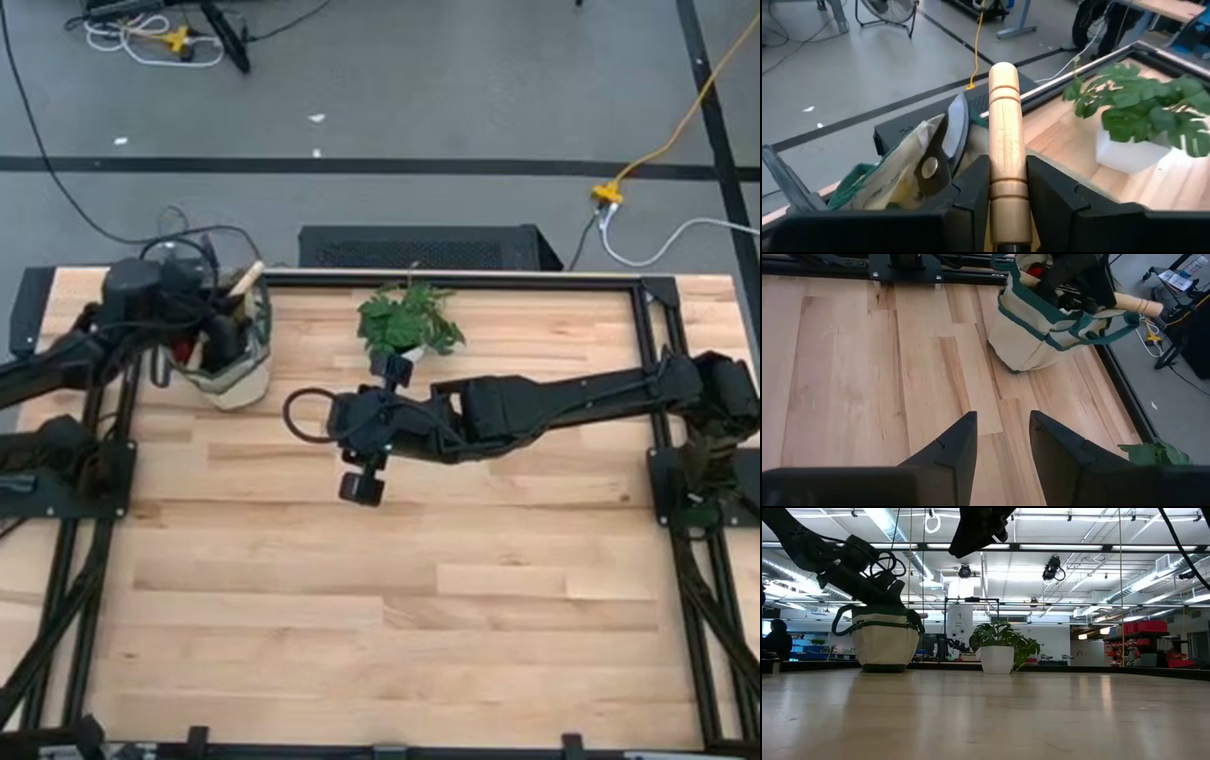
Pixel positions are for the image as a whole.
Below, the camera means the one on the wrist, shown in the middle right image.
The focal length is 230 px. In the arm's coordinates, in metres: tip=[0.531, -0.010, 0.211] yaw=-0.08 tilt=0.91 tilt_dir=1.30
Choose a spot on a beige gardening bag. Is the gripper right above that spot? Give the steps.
Beige gardening bag: pixel (1038, 334)
Spot straight below the gripper: (953, 477)
Error right in the picture: about 0.088 m
Error up in the picture: about 0.164 m
Picture right, in the arm's axes = (cos(yaw), sin(yaw)) = (cos(-0.08), sin(-0.08)) = (0.997, -0.080)
Picture up, in the arm's axes = (-sin(yaw), cos(yaw)) = (0.080, 0.997)
Move = error right * picture right + error up * picture up = 0.088 * (0.997, -0.080) + 0.164 * (0.080, 0.997) = (0.101, 0.156) m
Target = tip + move = (0.531, -0.010) + (0.101, 0.156) = (0.632, 0.146) m
Distance to move = sqrt(0.101^2 + 0.156^2) = 0.186 m
Lined up (within 0.02 m)? 0.186 >= 0.02, so no
